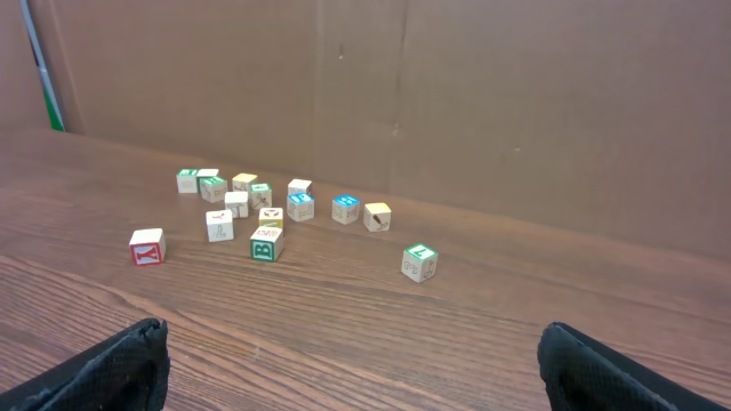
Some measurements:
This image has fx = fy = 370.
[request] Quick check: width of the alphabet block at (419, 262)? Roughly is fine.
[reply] 4 cm.
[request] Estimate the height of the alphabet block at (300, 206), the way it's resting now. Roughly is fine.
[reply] 3 cm.
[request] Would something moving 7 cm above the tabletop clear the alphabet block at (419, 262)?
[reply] Yep.
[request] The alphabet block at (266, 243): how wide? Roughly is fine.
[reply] 4 cm.
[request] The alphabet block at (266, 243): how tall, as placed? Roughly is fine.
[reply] 3 cm.
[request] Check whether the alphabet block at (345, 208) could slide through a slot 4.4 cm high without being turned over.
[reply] Yep.
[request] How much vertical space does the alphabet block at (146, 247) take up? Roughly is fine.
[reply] 3 cm.
